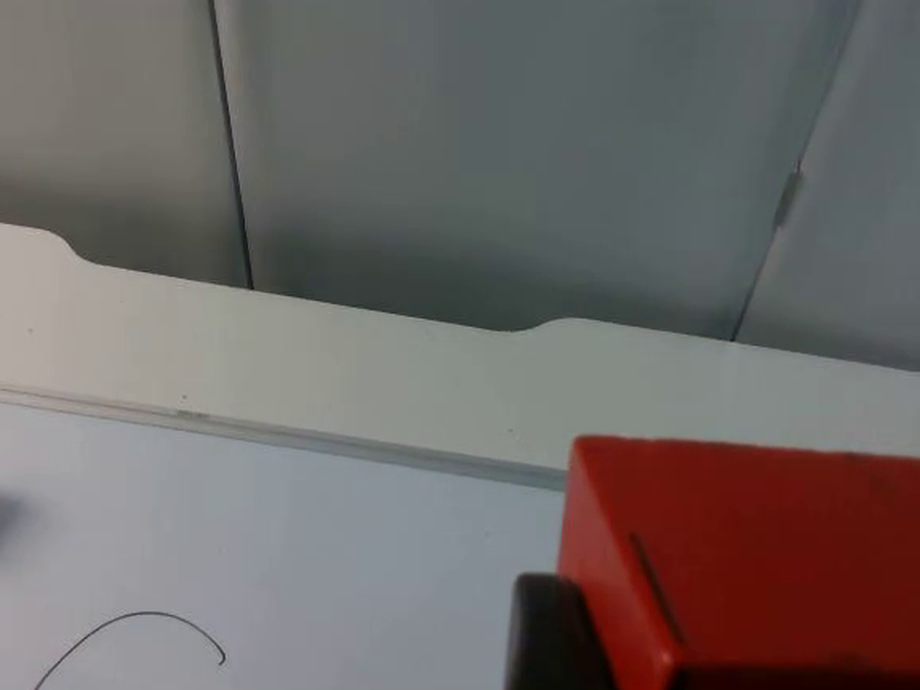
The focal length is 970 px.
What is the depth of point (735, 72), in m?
0.614
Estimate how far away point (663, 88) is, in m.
0.632
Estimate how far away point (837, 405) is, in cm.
69.3
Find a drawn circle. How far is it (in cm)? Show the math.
Position in the image: (122, 665)
Opposite edges: (47, 673), (229, 673)
Size in pixels = 229 − 47 = 182 px
Physical size ≈ 9.7 cm
Depth = focal length × physical size / size in pixels = 970 × 9.7 / 182 = 51.7 cm
